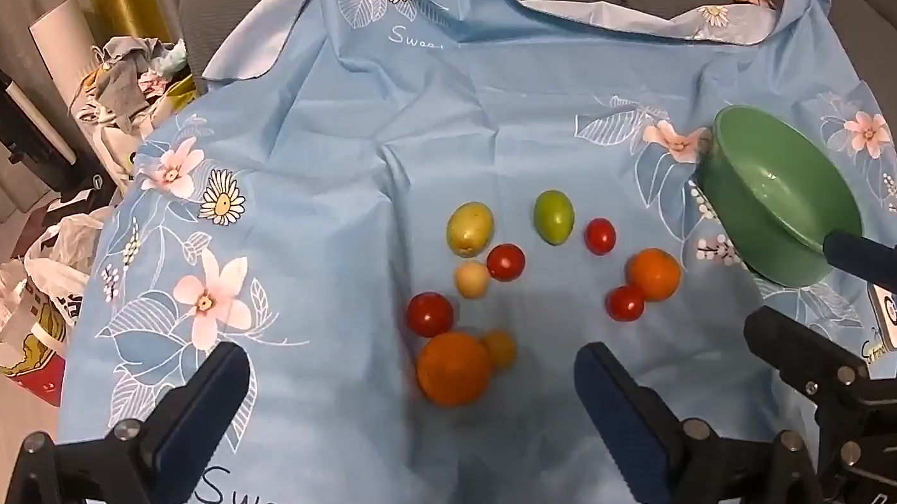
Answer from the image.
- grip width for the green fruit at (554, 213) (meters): 0.033
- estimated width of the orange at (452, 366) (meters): 0.045
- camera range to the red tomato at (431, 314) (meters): 0.253
